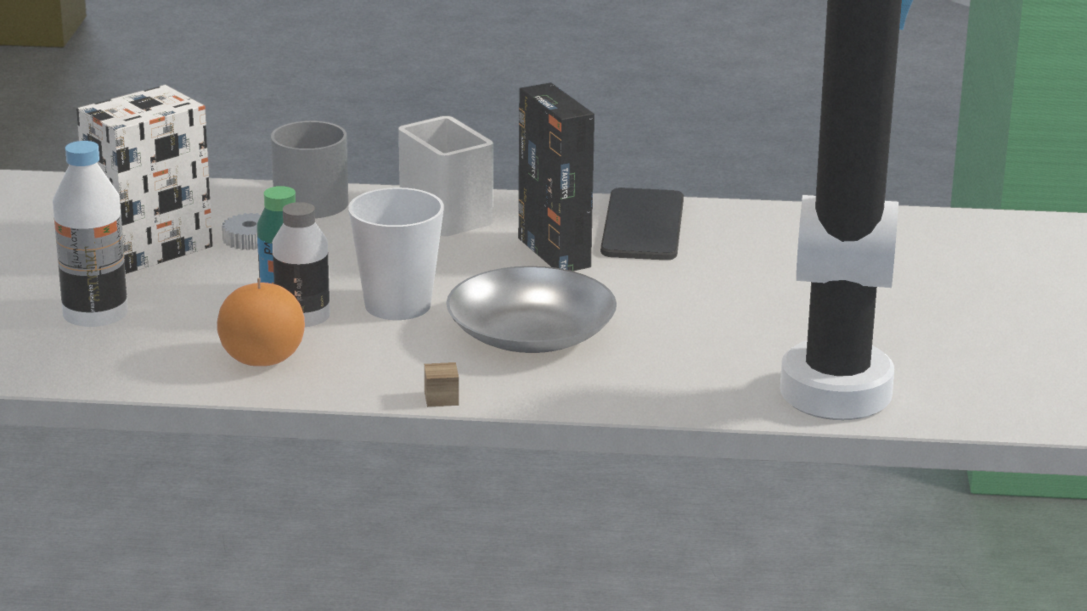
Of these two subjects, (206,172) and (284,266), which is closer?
(284,266)

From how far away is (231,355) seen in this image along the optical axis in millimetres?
2163

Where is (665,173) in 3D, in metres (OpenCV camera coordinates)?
(0.222, -0.241, 4.340)

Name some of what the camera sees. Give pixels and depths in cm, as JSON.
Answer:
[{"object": "box", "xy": [154, 171], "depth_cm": 232.9}, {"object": "cube", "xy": [442, 384], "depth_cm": 210.7}]

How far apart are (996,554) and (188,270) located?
1326 millimetres

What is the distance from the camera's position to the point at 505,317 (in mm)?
2266

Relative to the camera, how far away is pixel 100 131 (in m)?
2.31

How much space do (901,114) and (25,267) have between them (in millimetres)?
2572

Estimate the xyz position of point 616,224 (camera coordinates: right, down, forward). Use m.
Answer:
(0.076, -0.083, 2.449)

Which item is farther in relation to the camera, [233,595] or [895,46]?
[233,595]

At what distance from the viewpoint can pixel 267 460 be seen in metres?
3.40

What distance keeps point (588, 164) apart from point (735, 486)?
1.12 metres

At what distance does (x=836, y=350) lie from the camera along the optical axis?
2.09m

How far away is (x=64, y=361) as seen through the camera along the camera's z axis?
218.4cm

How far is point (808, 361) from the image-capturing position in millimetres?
2118

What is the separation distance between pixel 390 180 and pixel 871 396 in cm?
229.6

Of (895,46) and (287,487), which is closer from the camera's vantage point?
(895,46)

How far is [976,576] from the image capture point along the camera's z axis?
10.327 ft
